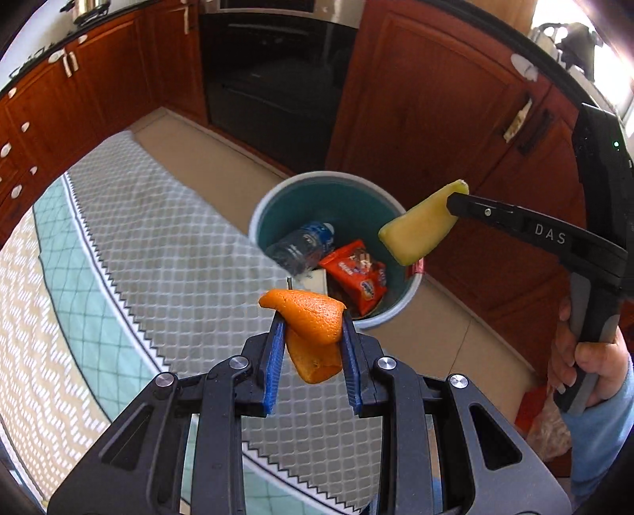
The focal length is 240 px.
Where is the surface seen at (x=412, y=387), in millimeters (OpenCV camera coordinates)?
(32, 41, 63)

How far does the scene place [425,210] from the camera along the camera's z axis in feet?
0.62

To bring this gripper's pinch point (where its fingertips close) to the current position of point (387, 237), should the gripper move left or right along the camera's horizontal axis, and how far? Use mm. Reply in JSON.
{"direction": "right", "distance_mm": 66}

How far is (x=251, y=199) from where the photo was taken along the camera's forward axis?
865 mm

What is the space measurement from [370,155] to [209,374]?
599 millimetres

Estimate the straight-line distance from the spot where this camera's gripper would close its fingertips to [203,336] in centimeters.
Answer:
10.3

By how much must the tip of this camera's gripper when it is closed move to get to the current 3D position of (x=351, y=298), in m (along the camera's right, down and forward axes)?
(0.062, 0.026, 0.224)

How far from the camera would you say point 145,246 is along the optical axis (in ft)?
0.68

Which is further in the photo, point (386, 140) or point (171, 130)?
point (171, 130)

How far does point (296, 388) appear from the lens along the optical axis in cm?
17.0

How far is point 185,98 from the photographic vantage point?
84.4cm

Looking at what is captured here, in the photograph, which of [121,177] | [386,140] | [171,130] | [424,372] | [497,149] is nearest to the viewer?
[121,177]

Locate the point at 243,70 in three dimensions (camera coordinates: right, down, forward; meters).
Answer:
(-0.203, -0.576, 0.567)

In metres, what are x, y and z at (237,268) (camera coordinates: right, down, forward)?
(-0.064, 0.010, 0.209)

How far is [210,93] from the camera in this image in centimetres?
73.6

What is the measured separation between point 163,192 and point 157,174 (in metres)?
0.04

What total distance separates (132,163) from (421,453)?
39.1 cm

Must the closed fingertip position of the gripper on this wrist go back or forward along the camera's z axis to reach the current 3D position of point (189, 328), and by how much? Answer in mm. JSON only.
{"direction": "forward", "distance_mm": 49}

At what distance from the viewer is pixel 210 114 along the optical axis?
848 mm

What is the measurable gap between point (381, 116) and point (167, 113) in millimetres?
1260

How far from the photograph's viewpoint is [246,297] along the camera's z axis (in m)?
0.20

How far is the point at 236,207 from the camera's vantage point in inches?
33.29

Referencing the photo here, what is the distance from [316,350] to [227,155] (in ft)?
3.41

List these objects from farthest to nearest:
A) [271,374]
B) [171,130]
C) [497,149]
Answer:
1. [171,130]
2. [497,149]
3. [271,374]

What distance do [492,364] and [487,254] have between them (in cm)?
51.1

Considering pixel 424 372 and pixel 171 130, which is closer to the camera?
pixel 424 372

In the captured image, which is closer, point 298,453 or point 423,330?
point 298,453
